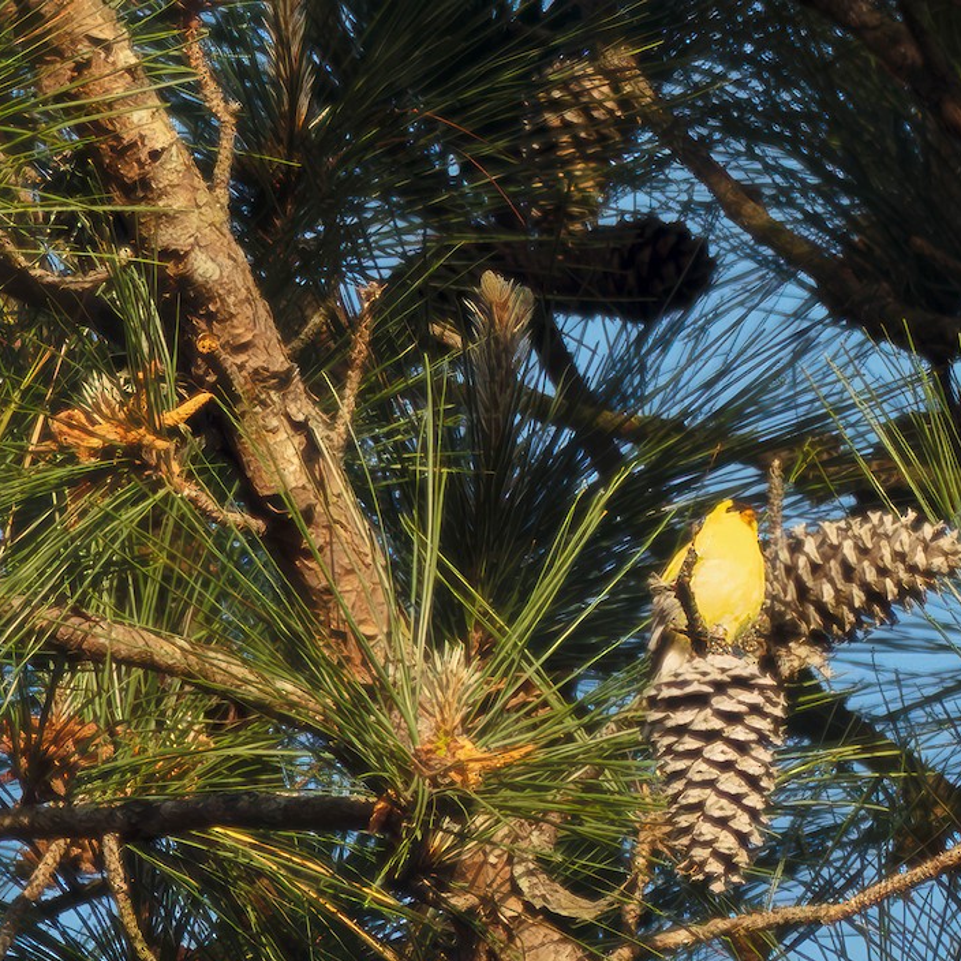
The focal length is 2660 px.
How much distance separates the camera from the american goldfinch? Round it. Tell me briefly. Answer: About 1.3 m.
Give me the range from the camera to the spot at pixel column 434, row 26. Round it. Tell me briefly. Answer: Estimated at 1.6 m.
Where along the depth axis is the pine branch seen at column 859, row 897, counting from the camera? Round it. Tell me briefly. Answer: Approximately 1.3 m.
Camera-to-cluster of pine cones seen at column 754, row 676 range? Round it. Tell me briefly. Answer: Roughly 1.2 m from the viewpoint.
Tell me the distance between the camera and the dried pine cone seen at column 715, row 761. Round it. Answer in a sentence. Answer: It's 1.2 m away.
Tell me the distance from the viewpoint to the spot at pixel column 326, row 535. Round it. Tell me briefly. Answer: 1.3 m.
